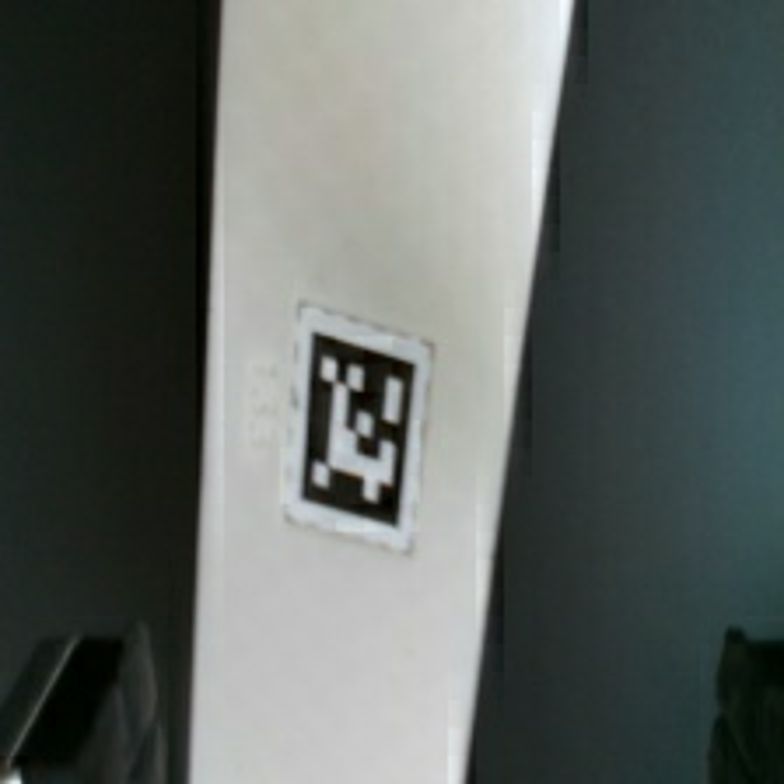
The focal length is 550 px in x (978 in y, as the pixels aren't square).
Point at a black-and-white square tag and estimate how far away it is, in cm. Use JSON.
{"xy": [355, 449], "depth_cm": 10.7}
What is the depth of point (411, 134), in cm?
9.8
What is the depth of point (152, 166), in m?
0.129
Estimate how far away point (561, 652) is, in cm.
15.2
